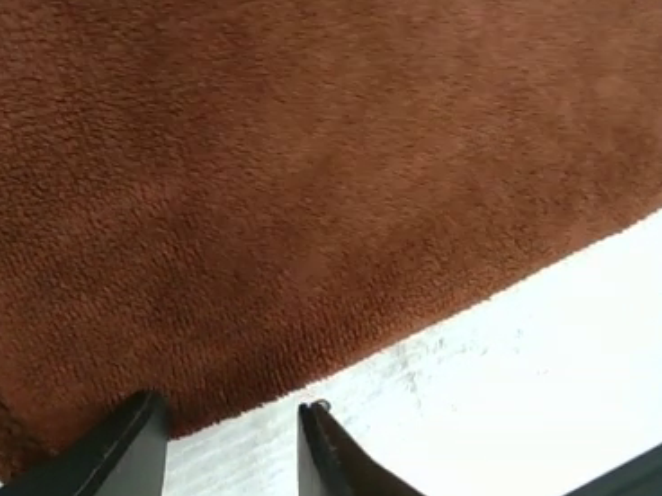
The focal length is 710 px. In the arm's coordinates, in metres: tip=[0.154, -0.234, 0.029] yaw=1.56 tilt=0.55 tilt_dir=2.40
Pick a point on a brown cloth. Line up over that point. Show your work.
Brown cloth: pixel (193, 146)
Going straight down, the gripper lands at: (228, 414)
Offset right in the picture ~ -0.005 m
Offset up in the picture ~ 0.056 m
Picture right, in the arm's axes = (cos(yaw), sin(yaw)) = (cos(1.56), sin(1.56)) = (0.011, 1.000)
Picture up, in the arm's axes = (-sin(yaw), cos(yaw)) = (-1.000, 0.011)
Move = offset right * picture right + offset up * picture up = -0.005 * (0.011, 1.000) + 0.056 * (-1.000, 0.011) = (-0.056, -0.004) m
Goal = tip + move = (0.154, -0.234) + (-0.056, -0.004) = (0.098, -0.238) m
Length of the move = sqrt((-0.056)**2 + (-0.004)**2) = 0.056 m
Lined up to begin with (within 0.02 m)? 0.056 >= 0.02, so no
